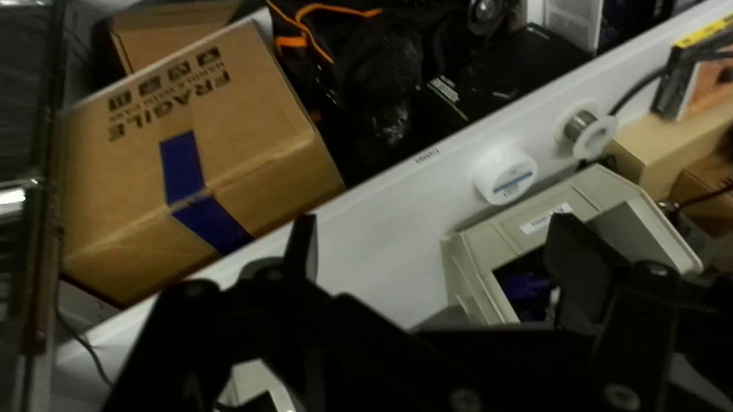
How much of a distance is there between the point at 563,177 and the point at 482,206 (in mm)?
118

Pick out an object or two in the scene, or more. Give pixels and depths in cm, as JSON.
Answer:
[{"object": "cardboard box", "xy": [137, 178], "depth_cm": 50.6}]

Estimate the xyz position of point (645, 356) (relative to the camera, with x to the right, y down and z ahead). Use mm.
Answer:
(52, 28, 78)

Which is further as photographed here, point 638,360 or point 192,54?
point 192,54

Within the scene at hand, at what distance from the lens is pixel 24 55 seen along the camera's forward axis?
685 mm

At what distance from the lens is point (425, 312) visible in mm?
629

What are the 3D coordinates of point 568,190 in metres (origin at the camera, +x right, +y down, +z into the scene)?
(0.234, -0.020, 0.487)

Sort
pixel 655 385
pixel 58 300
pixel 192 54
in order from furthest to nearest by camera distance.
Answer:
pixel 192 54 → pixel 58 300 → pixel 655 385

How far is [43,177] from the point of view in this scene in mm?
496

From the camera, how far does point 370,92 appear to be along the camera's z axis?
1.752ft

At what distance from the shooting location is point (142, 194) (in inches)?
19.19

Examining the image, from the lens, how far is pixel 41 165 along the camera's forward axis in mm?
508

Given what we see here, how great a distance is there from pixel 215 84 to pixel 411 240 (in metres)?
0.34

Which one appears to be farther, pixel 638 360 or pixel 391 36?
pixel 391 36

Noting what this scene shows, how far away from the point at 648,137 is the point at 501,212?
200mm

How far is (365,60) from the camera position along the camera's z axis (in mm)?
524

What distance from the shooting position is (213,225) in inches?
19.54

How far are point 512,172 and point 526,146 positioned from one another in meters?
0.04
